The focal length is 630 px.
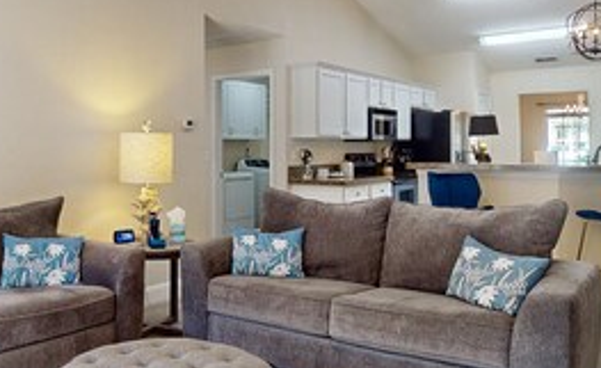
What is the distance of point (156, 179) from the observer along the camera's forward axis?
4.04 m

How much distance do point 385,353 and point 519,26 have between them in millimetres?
6174

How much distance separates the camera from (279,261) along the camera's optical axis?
11.8 ft

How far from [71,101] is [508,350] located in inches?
115

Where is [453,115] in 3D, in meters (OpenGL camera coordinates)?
(1.94, 0.97, -9.22)

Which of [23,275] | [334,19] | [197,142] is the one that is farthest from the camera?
[334,19]

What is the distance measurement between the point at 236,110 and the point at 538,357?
487 centimetres

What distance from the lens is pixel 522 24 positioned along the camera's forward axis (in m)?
8.11

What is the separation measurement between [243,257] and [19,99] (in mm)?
1731

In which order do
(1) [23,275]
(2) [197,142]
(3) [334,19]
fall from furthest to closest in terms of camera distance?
(3) [334,19] > (2) [197,142] > (1) [23,275]

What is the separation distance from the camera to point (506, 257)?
3.19 m

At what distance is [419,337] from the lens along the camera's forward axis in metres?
2.95

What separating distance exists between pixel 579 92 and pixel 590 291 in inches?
303

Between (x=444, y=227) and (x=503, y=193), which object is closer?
(x=444, y=227)

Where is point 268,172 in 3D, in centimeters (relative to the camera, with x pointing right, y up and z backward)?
(-41, 14, -704)

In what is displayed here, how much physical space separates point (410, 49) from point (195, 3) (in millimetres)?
4754

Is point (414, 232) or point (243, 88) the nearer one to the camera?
point (414, 232)

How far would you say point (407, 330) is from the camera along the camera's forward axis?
2.98m

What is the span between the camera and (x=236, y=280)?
3.48m

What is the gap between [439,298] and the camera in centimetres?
326

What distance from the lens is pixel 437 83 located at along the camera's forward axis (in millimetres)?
9430

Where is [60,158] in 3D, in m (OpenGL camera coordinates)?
(-1.63, 0.17, -4.00)

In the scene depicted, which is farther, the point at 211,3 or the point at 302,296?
the point at 211,3
